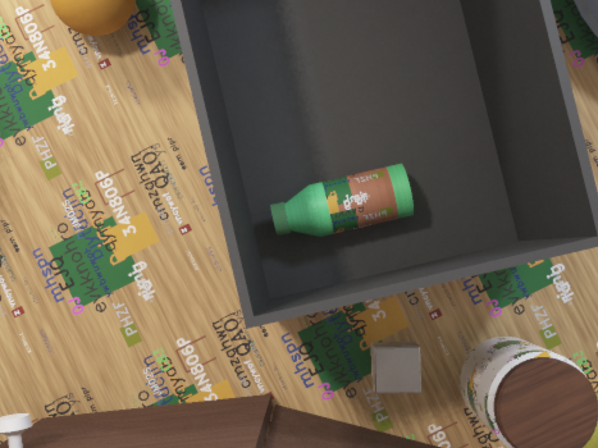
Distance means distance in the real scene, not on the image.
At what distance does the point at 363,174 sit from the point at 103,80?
273mm

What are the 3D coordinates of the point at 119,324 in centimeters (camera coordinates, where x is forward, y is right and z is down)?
(78.3, -17.4, 9.7)

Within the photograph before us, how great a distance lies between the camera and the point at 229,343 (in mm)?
780

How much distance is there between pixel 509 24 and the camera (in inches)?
25.54

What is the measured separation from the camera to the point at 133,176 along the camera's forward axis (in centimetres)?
78.8

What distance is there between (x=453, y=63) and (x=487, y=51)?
5.6 centimetres

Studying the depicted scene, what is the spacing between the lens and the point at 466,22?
77.9 cm

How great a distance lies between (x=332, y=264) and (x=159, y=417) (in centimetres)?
21.5

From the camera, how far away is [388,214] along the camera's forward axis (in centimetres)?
73.9

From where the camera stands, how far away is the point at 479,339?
77.6 cm

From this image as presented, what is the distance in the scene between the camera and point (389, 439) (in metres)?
0.748

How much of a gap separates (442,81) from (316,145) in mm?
137

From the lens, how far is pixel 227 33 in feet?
2.587

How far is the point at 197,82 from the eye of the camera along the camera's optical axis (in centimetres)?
56.8

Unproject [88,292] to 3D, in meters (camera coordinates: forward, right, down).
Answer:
(0.785, -0.204, 0.067)

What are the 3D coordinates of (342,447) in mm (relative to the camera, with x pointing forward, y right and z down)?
(669, 36, 186)
